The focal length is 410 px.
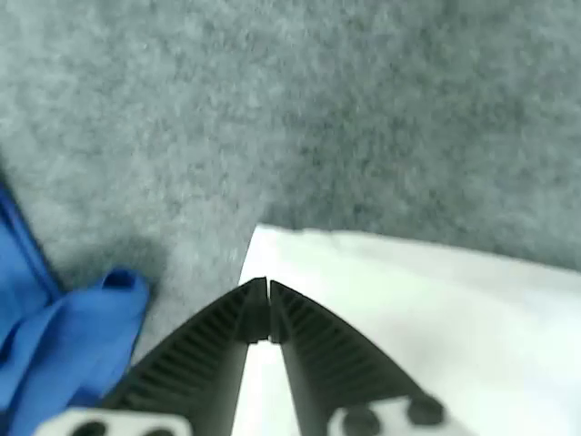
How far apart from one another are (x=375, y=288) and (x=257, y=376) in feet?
0.208

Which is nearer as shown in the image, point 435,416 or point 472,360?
point 435,416

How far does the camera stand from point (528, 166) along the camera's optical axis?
0.527 feet

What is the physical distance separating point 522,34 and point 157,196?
14.5 cm

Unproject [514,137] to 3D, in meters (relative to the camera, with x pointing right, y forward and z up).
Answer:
(0.085, 0.157, 0.030)

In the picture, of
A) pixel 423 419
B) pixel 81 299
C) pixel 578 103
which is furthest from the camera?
pixel 578 103

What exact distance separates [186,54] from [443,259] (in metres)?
0.125

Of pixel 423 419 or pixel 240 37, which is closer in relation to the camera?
pixel 423 419

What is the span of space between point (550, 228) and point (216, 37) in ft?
0.490

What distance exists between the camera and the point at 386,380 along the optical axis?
0.278ft

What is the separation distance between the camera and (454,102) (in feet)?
0.500

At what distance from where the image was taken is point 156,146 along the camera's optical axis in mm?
150

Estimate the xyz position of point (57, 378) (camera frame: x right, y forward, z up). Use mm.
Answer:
(-78, 137, -53)

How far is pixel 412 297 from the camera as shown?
169 mm

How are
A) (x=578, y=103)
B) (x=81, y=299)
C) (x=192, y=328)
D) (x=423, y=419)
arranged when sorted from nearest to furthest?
1. (x=423, y=419)
2. (x=192, y=328)
3. (x=81, y=299)
4. (x=578, y=103)

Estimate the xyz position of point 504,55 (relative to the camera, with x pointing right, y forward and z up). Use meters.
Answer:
(0.077, 0.149, 0.059)

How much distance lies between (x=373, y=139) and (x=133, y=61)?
3.53 inches

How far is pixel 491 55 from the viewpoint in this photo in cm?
14.9

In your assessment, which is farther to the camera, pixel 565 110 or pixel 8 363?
pixel 565 110

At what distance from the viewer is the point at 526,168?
0.528ft

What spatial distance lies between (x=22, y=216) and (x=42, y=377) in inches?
2.30

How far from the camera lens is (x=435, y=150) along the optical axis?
0.157 meters

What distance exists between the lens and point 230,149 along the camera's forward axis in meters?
0.152
